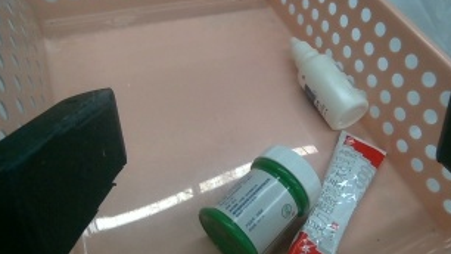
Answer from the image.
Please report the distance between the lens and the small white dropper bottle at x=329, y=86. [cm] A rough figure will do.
Roughly 22 cm from the viewpoint.
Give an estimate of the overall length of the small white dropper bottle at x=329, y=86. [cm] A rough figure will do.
8 cm or so.
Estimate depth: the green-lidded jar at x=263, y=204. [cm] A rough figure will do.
It's roughly 15 cm from the lens.
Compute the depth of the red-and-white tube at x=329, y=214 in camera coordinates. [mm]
Looks like 178 mm.
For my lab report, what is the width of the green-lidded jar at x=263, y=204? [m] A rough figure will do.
About 0.03 m, judging by the image.
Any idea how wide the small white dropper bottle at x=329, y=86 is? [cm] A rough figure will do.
Roughly 3 cm.
